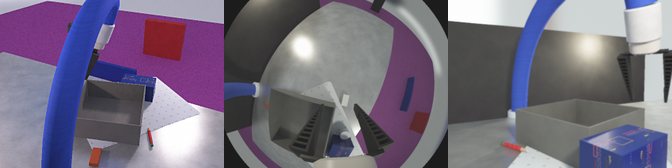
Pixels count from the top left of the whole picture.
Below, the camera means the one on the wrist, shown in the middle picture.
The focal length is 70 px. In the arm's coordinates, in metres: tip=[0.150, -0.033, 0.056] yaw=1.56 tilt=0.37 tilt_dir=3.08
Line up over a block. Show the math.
Block: pixel (345, 100)
Where the gripper would land: (337, 101)
Offset right in the image ≈ 0.029 m
Offset up in the image ≈ 0.007 m
Image right, in the arm's axes = (cos(yaw), sin(yaw)) = (cos(1.56), sin(1.56)) = (0.011, 1.000)
Image up, in the arm's axes = (-sin(yaw), cos(yaw)) = (-1.000, 0.011)
Move = offset right × image right + offset up × image up = 0.029 × (0.011, 1.000) + 0.007 × (-1.000, 0.011) = (-0.007, 0.029) m
New position = tip + move = (0.150, -0.033) + (-0.007, 0.029) = (0.143, -0.004) m
Distance to move = √((-0.007)² + 0.029²) = 0.030 m
Lined up to begin with (within 0.02 m)? 0.030 ≥ 0.02, so no
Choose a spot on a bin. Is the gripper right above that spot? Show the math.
Bin: pixel (295, 117)
Where the gripper would land: (337, 101)
Offset right in the image ≈ -0.170 m
Offset up in the image ≈ -0.074 m
Image right, in the arm's axes = (cos(yaw), sin(yaw)) = (cos(1.56), sin(1.56)) = (0.011, 1.000)
Image up, in the arm's axes = (-sin(yaw), cos(yaw)) = (-1.000, 0.011)
Move = offset right × image right + offset up × image up = -0.170 × (0.011, 1.000) + (-0.074) × (-1.000, 0.011) = (0.072, -0.171) m
New position = tip + move = (0.150, -0.033) + (0.072, -0.171) = (0.222, -0.204) m
Distance to move = √(0.072² + (-0.171)²) = 0.186 m
Lined up (within 0.02 m)? 0.186 ≥ 0.02, so no
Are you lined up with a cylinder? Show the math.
Cylinder: pixel (344, 133)
Where the gripper would land: (337, 101)
Offset right in the image ≈ 0.027 m
Offset up in the image ≈ -0.118 m
Image right, in the arm's axes = (cos(yaw), sin(yaw)) = (cos(1.56), sin(1.56)) = (0.011, 1.000)
Image up, in the arm's axes = (-sin(yaw), cos(yaw)) = (-1.000, 0.011)
Move = offset right × image right + offset up × image up = 0.027 × (0.011, 1.000) + (-0.118) × (-1.000, 0.011) = (0.118, 0.026) m
New position = tip + move = (0.150, -0.033) + (0.118, 0.026) = (0.268, -0.007) m
Distance to move = √(0.118² + 0.026²) = 0.121 m
Lined up (within 0.02 m)? 0.121 ≥ 0.02, so no
